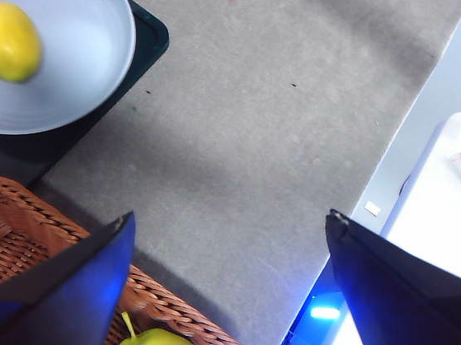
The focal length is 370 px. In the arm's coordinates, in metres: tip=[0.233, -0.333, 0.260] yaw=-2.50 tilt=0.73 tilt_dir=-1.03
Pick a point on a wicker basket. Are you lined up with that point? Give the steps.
Wicker basket: at (11, 230)
Where the gripper would land, going straight down: (211, 267)
Error right in the image: about -0.184 m
Error up in the image: about 0.033 m
Image right, in the arm's axes = (cos(yaw), sin(yaw)) = (cos(-2.50), sin(-2.50)) = (-0.801, -0.598)
Image up, in the arm's axes = (-sin(yaw), cos(yaw)) = (0.598, -0.801)
Move = error right * image right + error up * image up = -0.184 * (-0.801, -0.598) + 0.033 * (0.598, -0.801) = (0.167, 0.084) m
New position = tip + move = (0.233, -0.333) + (0.167, 0.084) = (0.400, -0.249) m
Distance to move = sqrt(0.167^2 + 0.084^2) = 0.187 m
Lined up (within 0.02 m)? 0.187 >= 0.02, so no
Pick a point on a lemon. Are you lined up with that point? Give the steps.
Lemon: at (3, 41)
Where the gripper would land, going straight down: (211, 267)
Error right in the image: about -0.193 m
Error up in the image: about 0.191 m
Image right, in the arm's axes = (cos(yaw), sin(yaw)) = (cos(-2.50), sin(-2.50)) = (-0.801, -0.598)
Image up, in the arm's axes = (-sin(yaw), cos(yaw)) = (0.598, -0.801)
Move = error right * image right + error up * image up = -0.193 * (-0.801, -0.598) + 0.191 * (0.598, -0.801) = (0.269, -0.038) m
New position = tip + move = (0.233, -0.333) + (0.269, -0.038) = (0.502, -0.371) m
Distance to move = sqrt(0.269^2 + (-0.038)^2) = 0.272 m
Lined up (within 0.02 m)? 0.272 >= 0.02, so no
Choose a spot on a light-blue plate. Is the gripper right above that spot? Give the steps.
Light-blue plate: at (87, 48)
Where the gripper would land, going straight down: (211, 267)
Error right in the image: about -0.140 m
Error up in the image: about 0.229 m
Image right, in the arm's axes = (cos(yaw), sin(yaw)) = (cos(-2.50), sin(-2.50)) = (-0.801, -0.598)
Image up, in the arm's axes = (-sin(yaw), cos(yaw)) = (0.598, -0.801)
Move = error right * image right + error up * image up = -0.140 * (-0.801, -0.598) + 0.229 * (0.598, -0.801) = (0.249, -0.100) m
New position = tip + move = (0.233, -0.333) + (0.249, -0.100) = (0.482, -0.433) m
Distance to move = sqrt(0.249^2 + (-0.100)^2) = 0.268 m
Lined up (within 0.02 m)? 0.268 >= 0.02, so no
